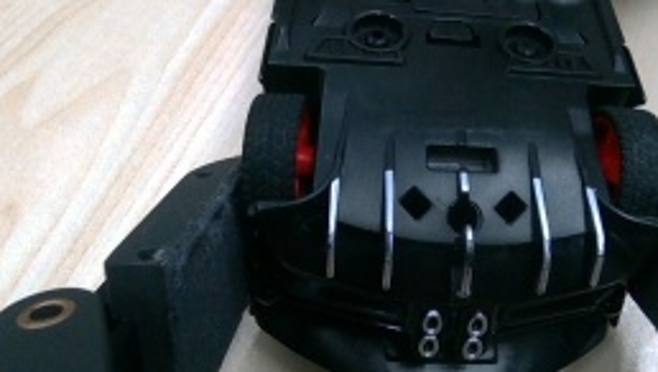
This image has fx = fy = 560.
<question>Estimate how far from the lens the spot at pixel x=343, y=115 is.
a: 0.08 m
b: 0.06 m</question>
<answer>a</answer>
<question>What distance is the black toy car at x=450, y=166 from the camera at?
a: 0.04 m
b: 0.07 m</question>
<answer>b</answer>
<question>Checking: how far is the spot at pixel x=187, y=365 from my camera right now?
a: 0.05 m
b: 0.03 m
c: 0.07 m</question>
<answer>c</answer>
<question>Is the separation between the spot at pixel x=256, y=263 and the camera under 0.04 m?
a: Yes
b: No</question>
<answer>b</answer>
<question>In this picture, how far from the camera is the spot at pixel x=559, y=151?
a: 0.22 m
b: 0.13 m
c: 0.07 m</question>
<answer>c</answer>
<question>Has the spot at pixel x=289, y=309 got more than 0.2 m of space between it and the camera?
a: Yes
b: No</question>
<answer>b</answer>
